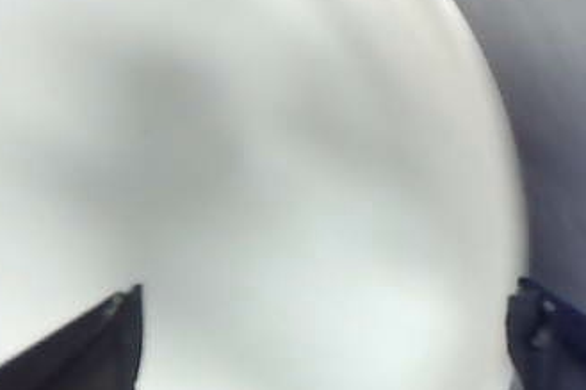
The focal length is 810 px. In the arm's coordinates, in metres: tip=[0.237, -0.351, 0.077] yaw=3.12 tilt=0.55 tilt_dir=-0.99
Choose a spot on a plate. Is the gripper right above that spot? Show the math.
Plate: pixel (95, 38)
Going straight down, the gripper lands at: (419, 278)
Error right in the picture ≈ -0.082 m
Error up in the picture ≈ 0.061 m
Picture right, in the arm's axes = (cos(yaw), sin(yaw)) = (cos(3.12), sin(3.12)) = (-1.000, 0.022)
Picture up, in the arm's axes = (-sin(yaw), cos(yaw)) = (-0.022, -1.000)
Move = error right · picture right + error up · picture up = -0.082 · (-1.000, 0.022) + 0.061 · (-0.022, -1.000) = (0.081, -0.063) m
Target = tip + move = (0.237, -0.351) + (0.081, -0.063) = (0.318, -0.414) m
Distance to move = √(0.081² + (-0.063)²) = 0.103 m
Lined up (within 0.02 m)? 0.103 ≥ 0.02, so no
